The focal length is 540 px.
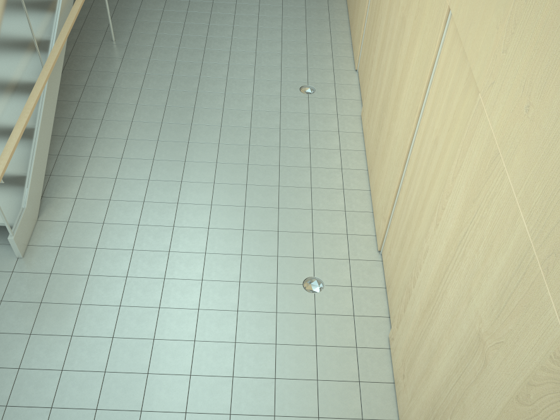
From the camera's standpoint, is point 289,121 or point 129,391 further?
point 289,121

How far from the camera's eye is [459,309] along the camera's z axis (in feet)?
9.17

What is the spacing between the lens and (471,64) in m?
3.12

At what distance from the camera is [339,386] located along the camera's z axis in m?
3.88

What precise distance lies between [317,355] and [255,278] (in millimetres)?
943

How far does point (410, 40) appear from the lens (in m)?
4.56

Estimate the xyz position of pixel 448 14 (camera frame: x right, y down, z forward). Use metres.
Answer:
(1.02, -1.13, 3.72)

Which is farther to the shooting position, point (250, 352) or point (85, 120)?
point (85, 120)

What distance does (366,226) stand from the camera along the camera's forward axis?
5250 millimetres

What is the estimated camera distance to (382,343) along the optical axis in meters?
4.21

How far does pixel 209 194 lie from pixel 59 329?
201cm

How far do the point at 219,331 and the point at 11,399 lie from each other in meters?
1.61

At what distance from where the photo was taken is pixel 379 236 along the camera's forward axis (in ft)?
16.3

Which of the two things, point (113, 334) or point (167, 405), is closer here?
point (167, 405)

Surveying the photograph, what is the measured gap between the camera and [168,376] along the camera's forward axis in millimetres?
3871

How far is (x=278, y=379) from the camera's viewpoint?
3.90m

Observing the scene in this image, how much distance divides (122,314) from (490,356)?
297 centimetres

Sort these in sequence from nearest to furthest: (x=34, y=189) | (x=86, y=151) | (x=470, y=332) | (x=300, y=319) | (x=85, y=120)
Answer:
(x=470, y=332)
(x=300, y=319)
(x=34, y=189)
(x=86, y=151)
(x=85, y=120)

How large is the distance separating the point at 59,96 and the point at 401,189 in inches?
165

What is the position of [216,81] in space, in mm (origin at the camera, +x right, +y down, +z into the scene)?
(-752, -1457, 7026)

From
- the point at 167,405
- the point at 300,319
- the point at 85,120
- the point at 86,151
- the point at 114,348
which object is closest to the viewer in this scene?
the point at 167,405

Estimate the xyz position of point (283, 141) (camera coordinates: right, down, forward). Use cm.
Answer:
(3, -69, 619)

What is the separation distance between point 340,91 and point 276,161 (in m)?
1.57
